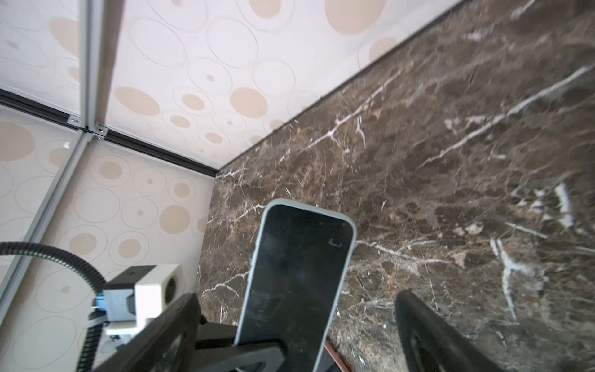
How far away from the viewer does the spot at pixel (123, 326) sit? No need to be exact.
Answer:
16 cm.
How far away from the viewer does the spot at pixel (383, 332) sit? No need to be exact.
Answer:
27 cm.
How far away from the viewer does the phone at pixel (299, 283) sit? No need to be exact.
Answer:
17 cm.
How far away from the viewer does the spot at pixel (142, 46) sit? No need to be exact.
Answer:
45 cm.
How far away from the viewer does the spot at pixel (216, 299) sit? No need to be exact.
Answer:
60 cm.
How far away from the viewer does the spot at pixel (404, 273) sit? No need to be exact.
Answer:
28 cm.
